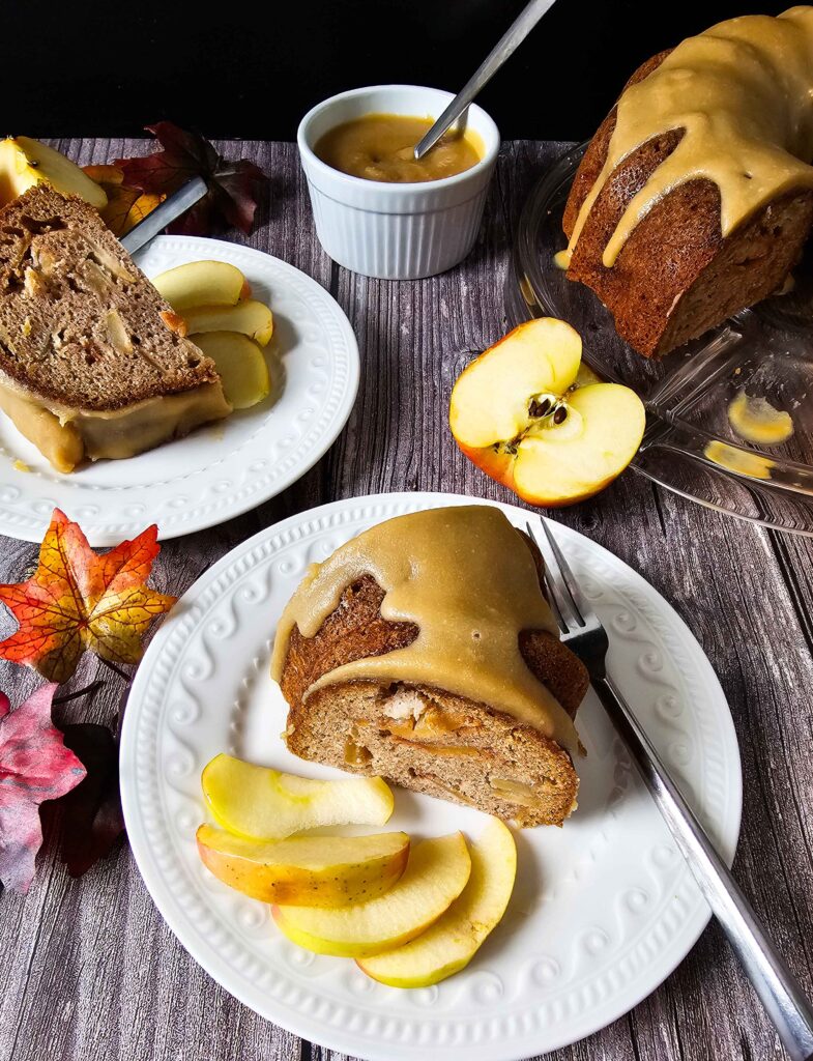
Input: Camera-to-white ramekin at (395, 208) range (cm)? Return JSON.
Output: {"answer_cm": 66.8}
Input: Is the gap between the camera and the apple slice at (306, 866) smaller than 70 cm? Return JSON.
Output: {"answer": true}
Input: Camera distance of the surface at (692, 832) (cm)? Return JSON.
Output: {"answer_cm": 46.4}
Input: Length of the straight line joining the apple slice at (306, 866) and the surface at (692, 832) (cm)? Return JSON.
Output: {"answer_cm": 12.6}
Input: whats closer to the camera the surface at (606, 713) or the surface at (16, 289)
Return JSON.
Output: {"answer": "surface at (606, 713)"}
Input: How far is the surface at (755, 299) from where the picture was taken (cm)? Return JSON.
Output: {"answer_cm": 64.8}
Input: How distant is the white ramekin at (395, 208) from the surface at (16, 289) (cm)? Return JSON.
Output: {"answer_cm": 17.8}
